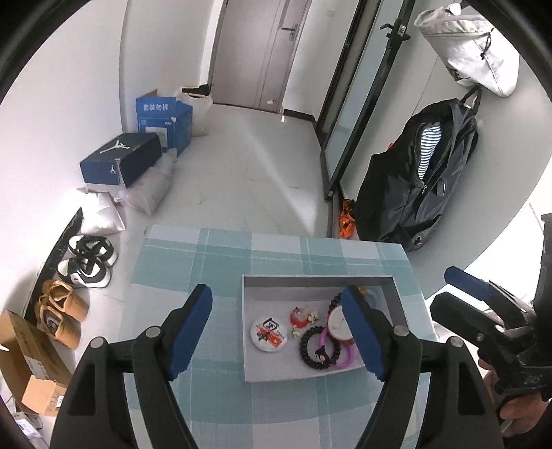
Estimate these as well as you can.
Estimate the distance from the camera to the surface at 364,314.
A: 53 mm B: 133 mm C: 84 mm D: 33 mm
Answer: C: 84 mm
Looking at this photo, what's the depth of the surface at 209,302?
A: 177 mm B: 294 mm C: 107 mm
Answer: C: 107 mm
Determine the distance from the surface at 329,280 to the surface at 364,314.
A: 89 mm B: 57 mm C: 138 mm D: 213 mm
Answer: C: 138 mm
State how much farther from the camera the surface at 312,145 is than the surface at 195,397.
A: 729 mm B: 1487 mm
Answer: B: 1487 mm
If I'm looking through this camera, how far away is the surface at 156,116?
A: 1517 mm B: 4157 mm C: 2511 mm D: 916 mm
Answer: D: 916 mm
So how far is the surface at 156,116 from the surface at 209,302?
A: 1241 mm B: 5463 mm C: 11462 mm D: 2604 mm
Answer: A: 1241 mm
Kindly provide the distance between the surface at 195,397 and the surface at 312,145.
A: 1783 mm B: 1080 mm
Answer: A: 1783 mm
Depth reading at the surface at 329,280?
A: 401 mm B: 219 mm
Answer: B: 219 mm
